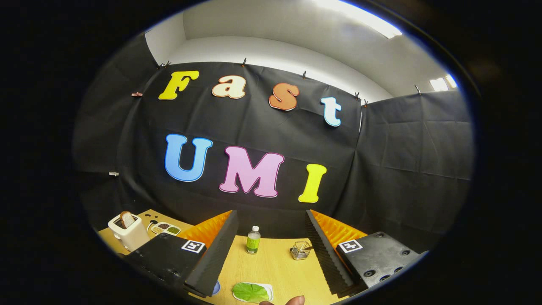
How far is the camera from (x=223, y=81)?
761 millimetres

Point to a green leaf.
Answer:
[251, 292]

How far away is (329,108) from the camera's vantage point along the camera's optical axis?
2.909 feet

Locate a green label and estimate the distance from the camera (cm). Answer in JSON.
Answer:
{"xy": [252, 242], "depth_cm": 51.4}

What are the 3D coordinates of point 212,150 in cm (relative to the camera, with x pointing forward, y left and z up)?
(75.3, 36.4, 4.9)

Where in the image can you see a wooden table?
(271, 267)

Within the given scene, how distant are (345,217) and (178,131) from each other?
1345 mm

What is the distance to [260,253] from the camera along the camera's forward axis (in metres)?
0.550

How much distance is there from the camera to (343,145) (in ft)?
2.989

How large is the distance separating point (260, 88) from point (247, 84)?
0.302 feet

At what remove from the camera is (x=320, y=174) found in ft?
2.852

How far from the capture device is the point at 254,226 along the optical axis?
55.2 cm

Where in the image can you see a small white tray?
(268, 289)

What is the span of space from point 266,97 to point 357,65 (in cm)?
144.4

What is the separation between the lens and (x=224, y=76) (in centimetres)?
76.3

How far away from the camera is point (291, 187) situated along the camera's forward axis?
83.1cm

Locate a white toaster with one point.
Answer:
[129, 231]

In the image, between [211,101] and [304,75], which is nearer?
[211,101]

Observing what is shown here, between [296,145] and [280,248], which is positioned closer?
[280,248]

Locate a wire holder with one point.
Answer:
[300,250]

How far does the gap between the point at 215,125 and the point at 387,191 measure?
117.3cm

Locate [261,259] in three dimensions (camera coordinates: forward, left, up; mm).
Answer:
(491, 66, -562)

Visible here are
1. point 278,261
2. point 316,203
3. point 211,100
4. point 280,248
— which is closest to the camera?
point 278,261
